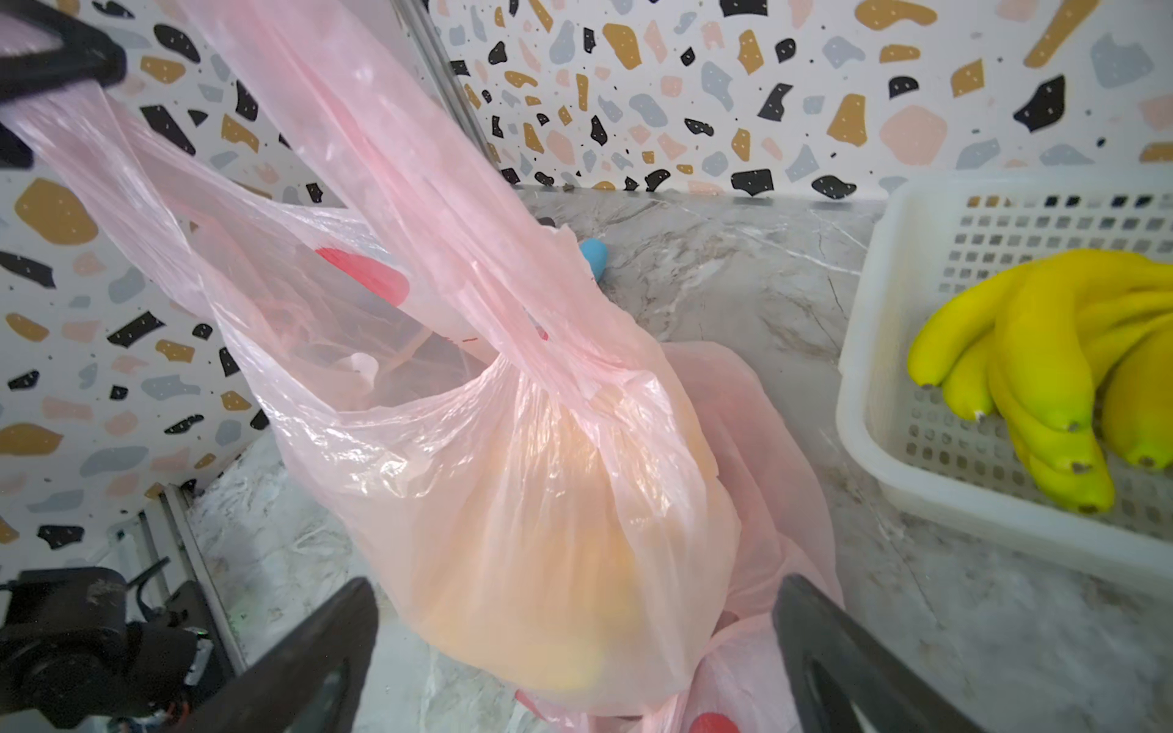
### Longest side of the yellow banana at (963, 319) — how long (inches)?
Approximately 4.3 in.

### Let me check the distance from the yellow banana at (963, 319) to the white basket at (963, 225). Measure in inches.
Approximately 3.1 in.

